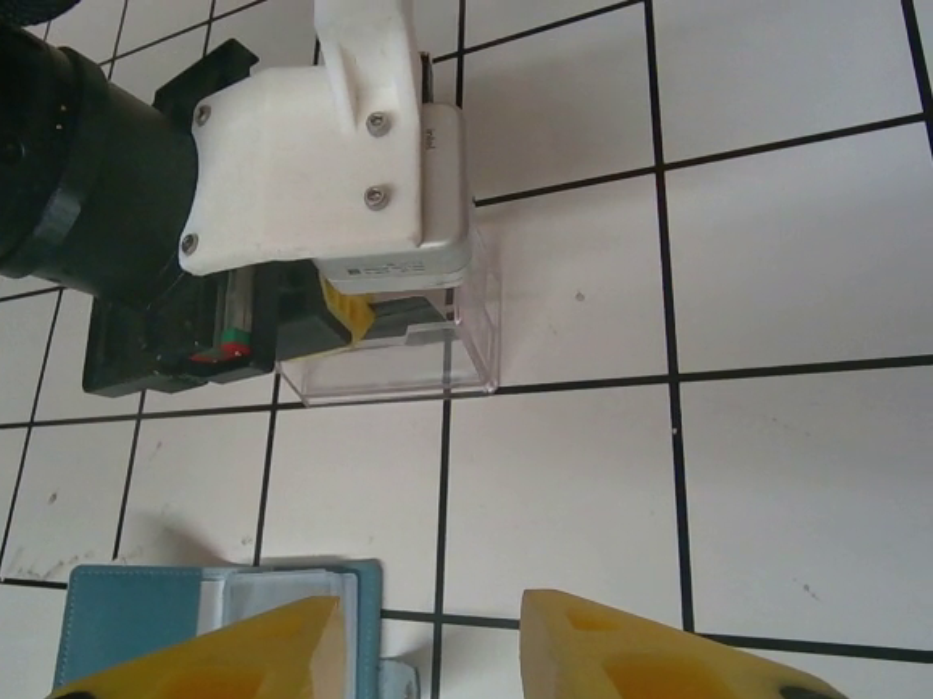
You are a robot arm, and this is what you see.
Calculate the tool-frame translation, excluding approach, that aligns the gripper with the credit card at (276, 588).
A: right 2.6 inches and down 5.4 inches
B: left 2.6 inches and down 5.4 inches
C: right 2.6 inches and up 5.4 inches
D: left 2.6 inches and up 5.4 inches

B

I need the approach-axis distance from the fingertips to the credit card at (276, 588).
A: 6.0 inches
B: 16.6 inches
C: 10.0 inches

A

